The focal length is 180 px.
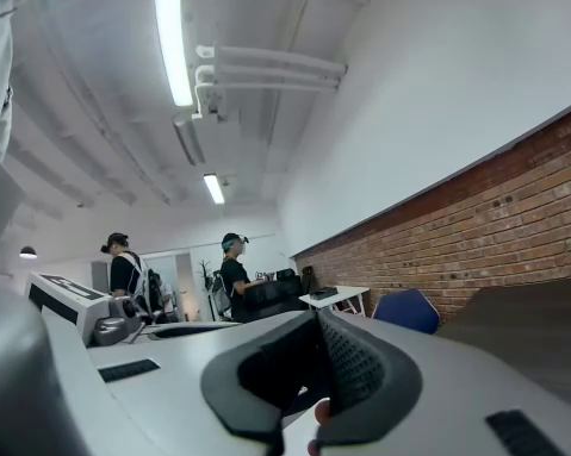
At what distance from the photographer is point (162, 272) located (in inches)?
181.20

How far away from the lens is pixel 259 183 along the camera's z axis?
14.802 ft

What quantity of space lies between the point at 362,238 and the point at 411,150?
115.9cm

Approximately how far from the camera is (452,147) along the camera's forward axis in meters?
0.68

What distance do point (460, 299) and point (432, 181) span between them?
0.85m

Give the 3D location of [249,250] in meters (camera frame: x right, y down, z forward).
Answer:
(-0.963, 0.607, 4.843)

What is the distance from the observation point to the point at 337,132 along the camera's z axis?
5.808 ft

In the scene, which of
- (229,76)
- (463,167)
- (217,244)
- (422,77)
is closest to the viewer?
(463,167)

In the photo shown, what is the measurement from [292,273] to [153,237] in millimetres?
4091

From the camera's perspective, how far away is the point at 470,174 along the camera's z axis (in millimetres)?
702

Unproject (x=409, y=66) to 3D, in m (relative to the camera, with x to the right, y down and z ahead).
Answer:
(0.784, -1.099, 0.759)

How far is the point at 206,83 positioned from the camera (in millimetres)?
1344

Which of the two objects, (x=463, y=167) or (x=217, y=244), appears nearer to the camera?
(x=463, y=167)

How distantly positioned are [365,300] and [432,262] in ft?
3.77

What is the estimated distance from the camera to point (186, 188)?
173.89 inches

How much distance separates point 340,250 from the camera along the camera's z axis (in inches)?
97.11

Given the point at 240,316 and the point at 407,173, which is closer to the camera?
the point at 407,173

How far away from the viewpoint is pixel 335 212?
2128 millimetres

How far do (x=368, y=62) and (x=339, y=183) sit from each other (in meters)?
1.26

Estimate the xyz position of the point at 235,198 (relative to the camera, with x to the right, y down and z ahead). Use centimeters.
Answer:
(-143.5, -83.6, 508.4)

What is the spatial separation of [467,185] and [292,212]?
3301mm

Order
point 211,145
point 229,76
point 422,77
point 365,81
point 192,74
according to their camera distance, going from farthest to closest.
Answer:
point 211,145
point 229,76
point 192,74
point 365,81
point 422,77

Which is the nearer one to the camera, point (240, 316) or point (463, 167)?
point (463, 167)
